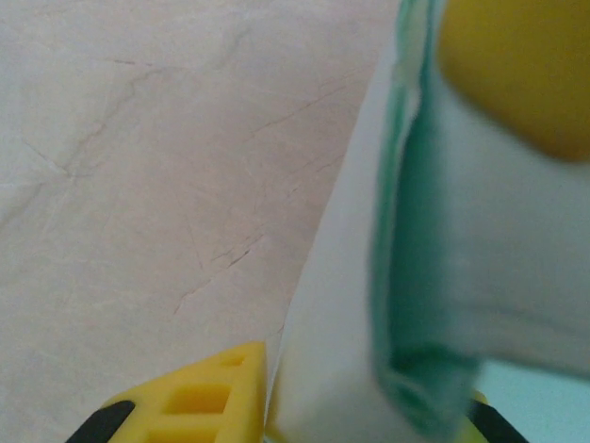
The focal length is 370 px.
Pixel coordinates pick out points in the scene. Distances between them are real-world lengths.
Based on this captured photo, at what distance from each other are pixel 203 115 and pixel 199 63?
3.6 centimetres

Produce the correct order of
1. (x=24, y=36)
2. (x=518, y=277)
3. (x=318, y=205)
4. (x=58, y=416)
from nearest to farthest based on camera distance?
(x=58, y=416) < (x=518, y=277) < (x=318, y=205) < (x=24, y=36)

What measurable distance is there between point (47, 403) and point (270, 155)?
0.11 m

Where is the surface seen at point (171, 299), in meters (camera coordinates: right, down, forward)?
(-0.039, 0.025, 0.116)

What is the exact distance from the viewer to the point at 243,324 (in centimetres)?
11.5

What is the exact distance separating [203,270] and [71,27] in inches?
5.87

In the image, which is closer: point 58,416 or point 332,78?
point 58,416

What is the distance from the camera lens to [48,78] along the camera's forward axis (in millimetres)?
159

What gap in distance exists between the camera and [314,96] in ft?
0.58

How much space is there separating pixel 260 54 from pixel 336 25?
0.184ft

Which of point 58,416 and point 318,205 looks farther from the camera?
point 318,205

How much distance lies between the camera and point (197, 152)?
0.15 m

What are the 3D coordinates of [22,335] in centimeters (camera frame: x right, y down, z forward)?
(-7.8, 3.3, 10.4)

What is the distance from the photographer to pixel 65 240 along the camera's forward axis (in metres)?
0.12

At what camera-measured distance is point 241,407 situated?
0.06 meters

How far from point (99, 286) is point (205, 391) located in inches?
2.52

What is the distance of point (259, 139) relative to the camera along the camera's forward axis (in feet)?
0.52

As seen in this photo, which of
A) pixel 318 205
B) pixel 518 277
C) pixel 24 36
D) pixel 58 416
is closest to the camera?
pixel 58 416

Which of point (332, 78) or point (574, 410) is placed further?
point (332, 78)

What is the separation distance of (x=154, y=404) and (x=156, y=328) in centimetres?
5.2

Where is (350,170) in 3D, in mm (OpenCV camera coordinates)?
(23, -21, 154)

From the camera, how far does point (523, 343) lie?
0.12 m

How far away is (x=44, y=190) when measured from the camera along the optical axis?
0.13 m
